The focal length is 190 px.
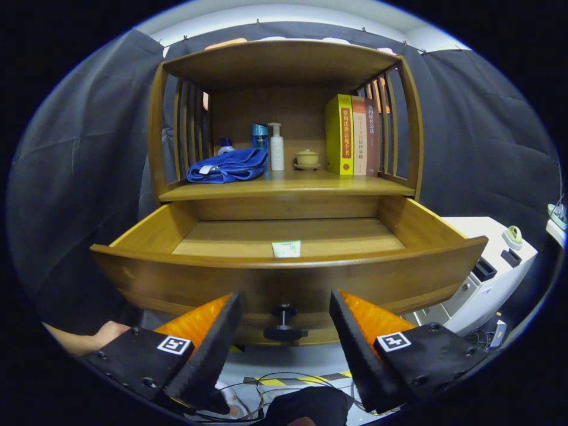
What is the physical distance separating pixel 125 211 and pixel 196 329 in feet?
3.020

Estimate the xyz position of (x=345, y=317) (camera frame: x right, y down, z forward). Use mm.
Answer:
(38, 72, 97)

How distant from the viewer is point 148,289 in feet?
0.522

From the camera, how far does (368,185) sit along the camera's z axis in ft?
1.226

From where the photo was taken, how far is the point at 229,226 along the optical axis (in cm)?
47.5

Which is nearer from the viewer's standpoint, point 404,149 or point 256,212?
point 256,212

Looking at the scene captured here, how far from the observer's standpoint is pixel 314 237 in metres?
0.410

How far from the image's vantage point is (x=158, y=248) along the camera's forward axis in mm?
301

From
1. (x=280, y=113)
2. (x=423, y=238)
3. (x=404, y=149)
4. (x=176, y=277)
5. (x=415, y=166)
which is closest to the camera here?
(x=176, y=277)

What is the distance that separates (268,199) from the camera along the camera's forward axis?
0.471m

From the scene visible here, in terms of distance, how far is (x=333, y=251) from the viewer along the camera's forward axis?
0.355 meters

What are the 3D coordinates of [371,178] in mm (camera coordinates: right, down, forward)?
(222, -101, 450)

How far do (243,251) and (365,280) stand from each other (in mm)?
263

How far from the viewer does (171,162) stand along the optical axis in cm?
89.4

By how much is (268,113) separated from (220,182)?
381 millimetres

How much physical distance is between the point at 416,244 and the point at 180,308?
39.2 centimetres

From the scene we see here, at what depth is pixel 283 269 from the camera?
0.464 ft

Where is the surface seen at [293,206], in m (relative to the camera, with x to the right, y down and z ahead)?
(0.024, -0.018, 0.482)

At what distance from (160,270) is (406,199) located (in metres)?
0.423

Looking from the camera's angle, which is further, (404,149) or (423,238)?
(404,149)

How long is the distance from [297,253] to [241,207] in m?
0.218

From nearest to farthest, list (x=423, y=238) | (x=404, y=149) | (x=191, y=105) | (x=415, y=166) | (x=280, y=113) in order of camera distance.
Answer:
(x=423, y=238), (x=415, y=166), (x=191, y=105), (x=280, y=113), (x=404, y=149)

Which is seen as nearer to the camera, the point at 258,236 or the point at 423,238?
the point at 423,238
